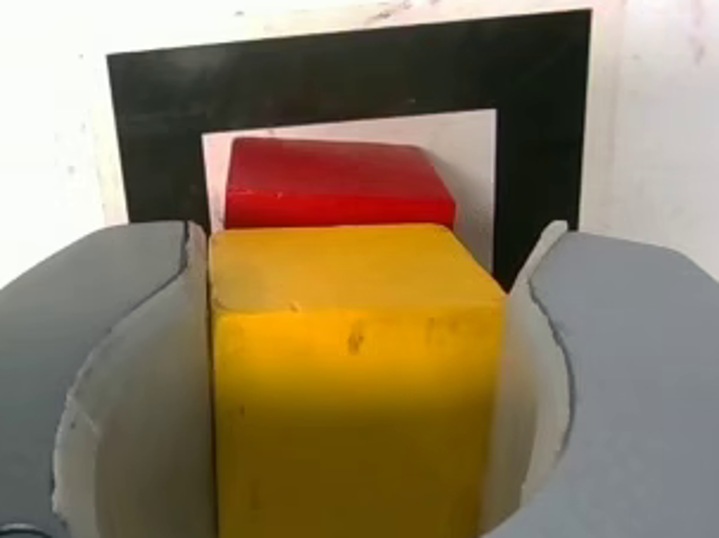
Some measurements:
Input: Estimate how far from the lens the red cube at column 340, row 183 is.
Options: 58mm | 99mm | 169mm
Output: 169mm
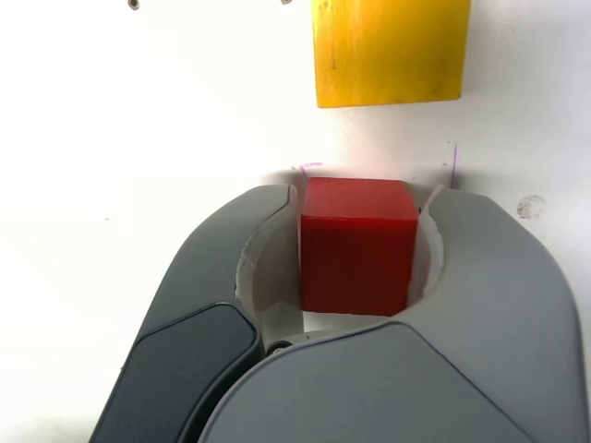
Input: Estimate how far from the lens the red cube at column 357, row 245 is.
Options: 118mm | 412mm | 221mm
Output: 118mm
